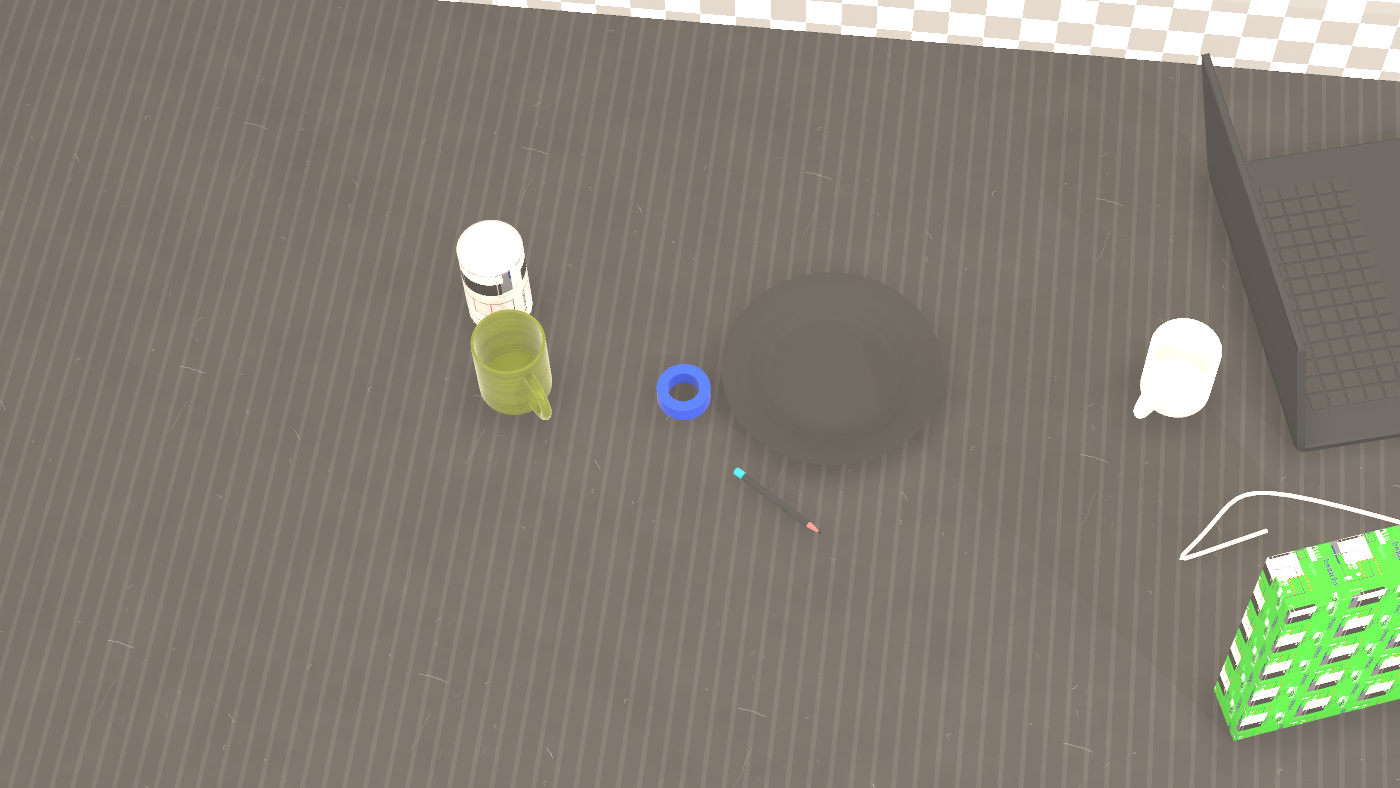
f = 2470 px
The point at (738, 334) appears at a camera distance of 8.2 ft.
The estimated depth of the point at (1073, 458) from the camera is 8.0 ft.
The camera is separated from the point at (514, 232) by 8.0 ft.
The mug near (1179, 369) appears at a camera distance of 8.2 ft.
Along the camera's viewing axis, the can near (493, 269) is 8.0 ft out.
